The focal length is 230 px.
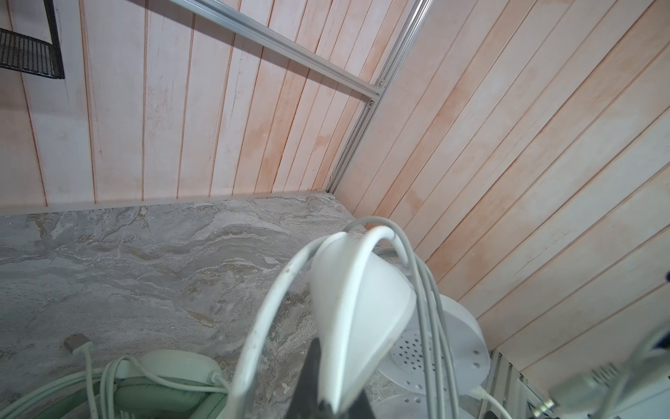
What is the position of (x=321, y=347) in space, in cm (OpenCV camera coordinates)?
(-0.2, 3.7, 7.1)

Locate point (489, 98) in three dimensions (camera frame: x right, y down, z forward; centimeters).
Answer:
(43.3, -29.5, 62.6)

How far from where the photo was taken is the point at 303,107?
0.678 metres

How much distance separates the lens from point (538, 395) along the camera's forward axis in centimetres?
61.0

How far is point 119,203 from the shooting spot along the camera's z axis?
49.3 cm

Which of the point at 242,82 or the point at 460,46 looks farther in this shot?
the point at 460,46

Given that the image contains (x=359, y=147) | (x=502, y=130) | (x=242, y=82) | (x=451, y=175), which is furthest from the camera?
(x=359, y=147)

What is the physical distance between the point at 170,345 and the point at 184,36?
1.599ft

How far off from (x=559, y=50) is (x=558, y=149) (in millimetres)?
208

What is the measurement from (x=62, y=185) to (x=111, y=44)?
10.14 inches

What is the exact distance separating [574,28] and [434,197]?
449mm

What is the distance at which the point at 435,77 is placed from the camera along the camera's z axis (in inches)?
27.66

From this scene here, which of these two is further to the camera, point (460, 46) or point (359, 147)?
point (359, 147)

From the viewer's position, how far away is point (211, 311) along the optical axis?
40.3 cm

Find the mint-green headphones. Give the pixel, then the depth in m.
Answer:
(173, 364), 0.249 m

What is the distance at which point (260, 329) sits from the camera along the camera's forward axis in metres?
0.086

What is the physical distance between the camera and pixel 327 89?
0.695 m

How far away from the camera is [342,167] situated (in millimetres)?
933
